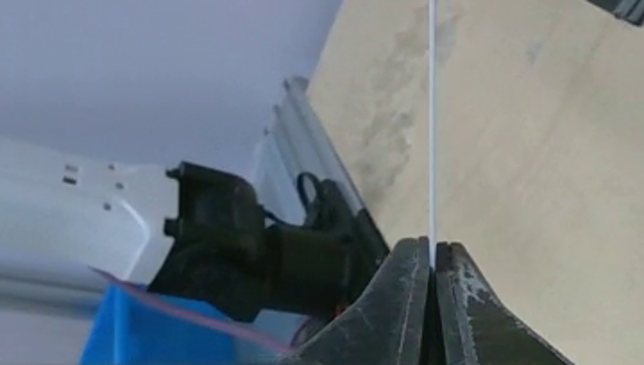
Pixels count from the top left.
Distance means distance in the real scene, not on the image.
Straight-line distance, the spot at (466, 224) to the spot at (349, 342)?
39.8 centimetres
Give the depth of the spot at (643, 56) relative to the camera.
36.3 centimetres
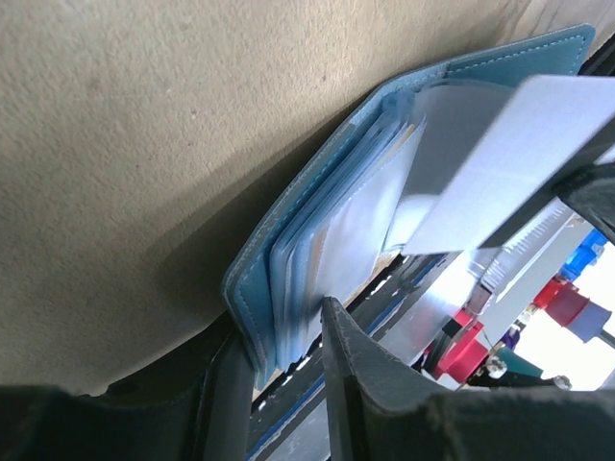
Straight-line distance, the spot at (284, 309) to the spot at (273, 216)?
3.2 centimetres
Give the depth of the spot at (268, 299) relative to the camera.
11.9 centimetres
